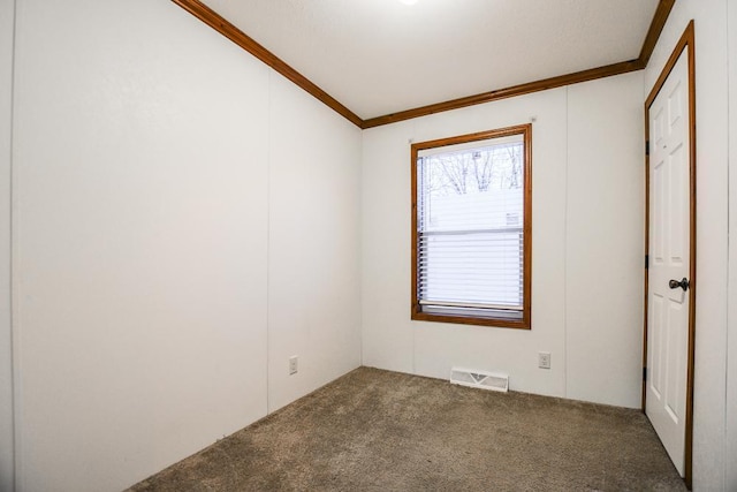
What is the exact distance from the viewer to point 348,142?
3.39 m

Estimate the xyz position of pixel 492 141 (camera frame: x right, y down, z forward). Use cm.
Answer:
(108, -91, 297)

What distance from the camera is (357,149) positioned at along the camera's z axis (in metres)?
3.54

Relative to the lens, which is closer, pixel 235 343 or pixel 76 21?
pixel 76 21

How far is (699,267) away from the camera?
1.50 meters

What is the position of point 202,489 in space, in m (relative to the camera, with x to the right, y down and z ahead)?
(-0.78, 1.15, 1.61)

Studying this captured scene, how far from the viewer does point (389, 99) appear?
10.2ft

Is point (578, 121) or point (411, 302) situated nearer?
point (578, 121)

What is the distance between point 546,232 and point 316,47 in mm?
2220

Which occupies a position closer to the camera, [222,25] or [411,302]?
[222,25]

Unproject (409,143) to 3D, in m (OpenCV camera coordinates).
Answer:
(0.40, -1.00, 3.34)

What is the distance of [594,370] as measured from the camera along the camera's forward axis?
2.57 m

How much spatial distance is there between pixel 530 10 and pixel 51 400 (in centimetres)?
302

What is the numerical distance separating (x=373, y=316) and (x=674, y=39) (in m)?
2.93

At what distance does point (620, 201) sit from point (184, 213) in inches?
115

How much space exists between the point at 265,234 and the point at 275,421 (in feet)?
4.15

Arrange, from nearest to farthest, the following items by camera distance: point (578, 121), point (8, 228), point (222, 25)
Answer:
point (8, 228)
point (222, 25)
point (578, 121)

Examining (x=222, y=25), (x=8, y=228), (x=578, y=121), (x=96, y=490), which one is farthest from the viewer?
(x=578, y=121)

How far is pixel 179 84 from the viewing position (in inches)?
73.2

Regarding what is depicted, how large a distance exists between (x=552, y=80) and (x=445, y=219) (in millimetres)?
1393

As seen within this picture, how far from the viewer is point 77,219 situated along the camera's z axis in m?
1.44

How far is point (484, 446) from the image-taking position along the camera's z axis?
6.54 feet

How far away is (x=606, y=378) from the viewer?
253cm
